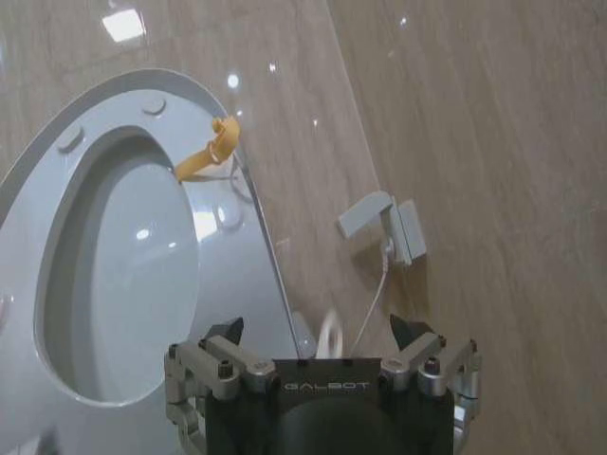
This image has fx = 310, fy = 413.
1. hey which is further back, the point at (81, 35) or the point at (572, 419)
The point at (81, 35)
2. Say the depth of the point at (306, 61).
82.0 cm
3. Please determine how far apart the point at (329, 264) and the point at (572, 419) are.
48.7 cm
